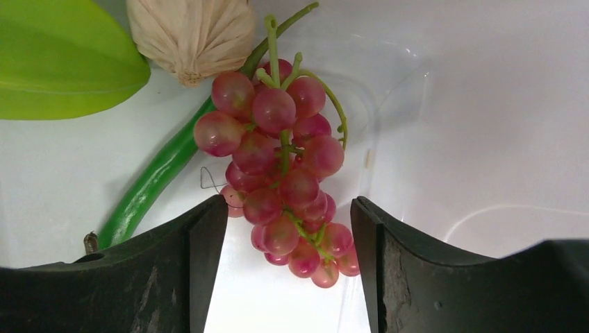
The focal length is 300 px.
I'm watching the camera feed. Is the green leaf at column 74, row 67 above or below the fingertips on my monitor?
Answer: The green leaf at column 74, row 67 appears above the fingertips in the image.
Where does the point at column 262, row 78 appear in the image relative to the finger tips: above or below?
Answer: In the image, the point at column 262, row 78 is above the finger tips.
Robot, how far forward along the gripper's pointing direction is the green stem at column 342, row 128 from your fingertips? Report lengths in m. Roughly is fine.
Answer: 0.04 metres forward.
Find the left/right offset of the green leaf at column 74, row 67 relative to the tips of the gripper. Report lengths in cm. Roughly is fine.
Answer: I'd say 7 centimetres to the left.
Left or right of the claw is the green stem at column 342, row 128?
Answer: For the green stem at column 342, row 128, it's right.
